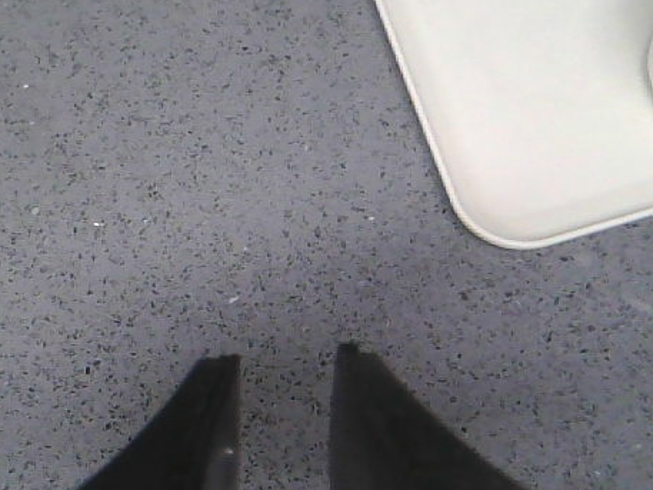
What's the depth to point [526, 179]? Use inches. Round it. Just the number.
14

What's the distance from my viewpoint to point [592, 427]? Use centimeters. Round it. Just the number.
32

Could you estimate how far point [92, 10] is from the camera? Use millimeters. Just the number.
392

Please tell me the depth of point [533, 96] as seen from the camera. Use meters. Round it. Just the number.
0.37

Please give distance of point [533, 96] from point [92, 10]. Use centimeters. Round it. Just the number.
25

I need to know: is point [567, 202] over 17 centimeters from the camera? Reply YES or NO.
YES

